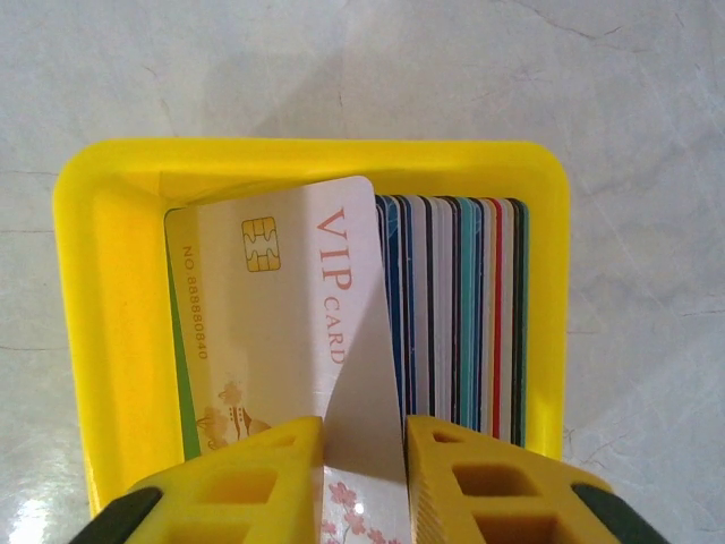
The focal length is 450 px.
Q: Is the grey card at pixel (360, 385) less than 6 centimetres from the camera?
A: no
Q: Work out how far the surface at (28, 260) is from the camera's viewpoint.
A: Approximately 10.5 centimetres.
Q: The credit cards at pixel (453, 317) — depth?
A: The camera is 9.3 centimetres from the credit cards at pixel (453, 317).
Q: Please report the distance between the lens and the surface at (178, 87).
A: 10.8 centimetres or so.
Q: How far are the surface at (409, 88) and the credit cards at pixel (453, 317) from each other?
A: approx 6.6 centimetres
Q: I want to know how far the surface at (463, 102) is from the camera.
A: It's about 12.6 centimetres away.
